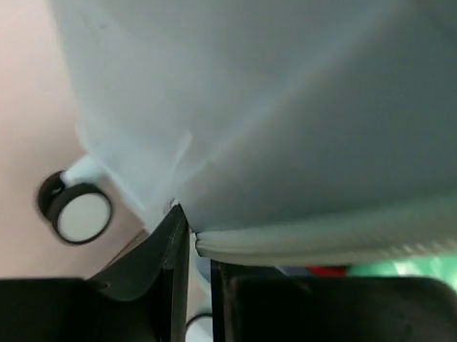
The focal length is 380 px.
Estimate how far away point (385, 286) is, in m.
0.033
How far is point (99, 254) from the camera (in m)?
0.502
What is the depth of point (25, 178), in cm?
39.6
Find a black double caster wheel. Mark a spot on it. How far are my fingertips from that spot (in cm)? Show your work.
Where the fingertips would meet: at (200, 212), depth ≈ 14.9 cm
Black double caster wheel: at (78, 210), depth ≈ 33.9 cm
Forward = object depth − fingertip depth = 33.9 − 14.9 = 19.0 cm
Right of the fingertips ≈ -11.7 cm
Down from the fingertips ≈ 1.8 cm
Distance = √(forward² + right² + down²) = √(19.0² + (-11.7)² + 1.8²) = 22.4 cm
